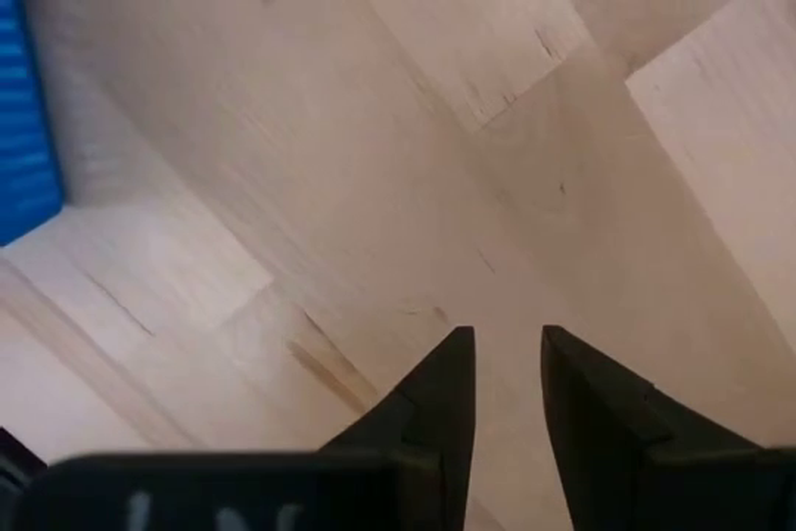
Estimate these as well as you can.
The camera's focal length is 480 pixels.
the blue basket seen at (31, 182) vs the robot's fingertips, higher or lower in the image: higher
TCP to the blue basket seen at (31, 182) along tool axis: 7.1 cm
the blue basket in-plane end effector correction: left 16.6 cm; up 2.5 cm
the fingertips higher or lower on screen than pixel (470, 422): higher
